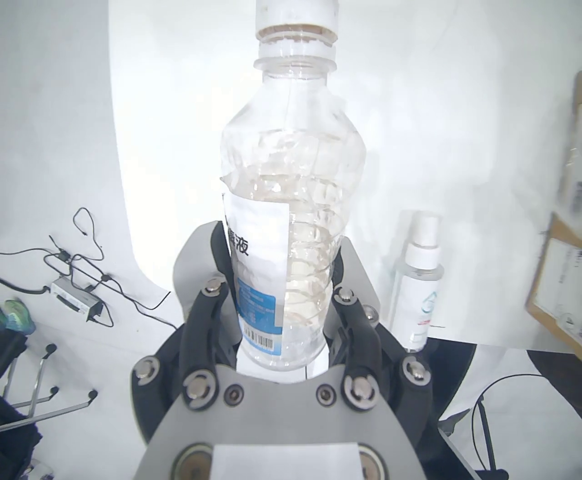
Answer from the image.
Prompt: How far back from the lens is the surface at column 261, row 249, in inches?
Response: Around 3.5 inches.

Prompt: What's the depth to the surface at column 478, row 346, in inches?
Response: Around 23.5 inches.

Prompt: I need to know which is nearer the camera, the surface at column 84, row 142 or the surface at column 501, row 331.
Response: The surface at column 501, row 331.

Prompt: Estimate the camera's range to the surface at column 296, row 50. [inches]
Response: Around 2.8 inches.

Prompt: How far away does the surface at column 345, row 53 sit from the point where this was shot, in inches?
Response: Around 6.3 inches.

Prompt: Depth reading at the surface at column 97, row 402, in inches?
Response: Around 60.6 inches.

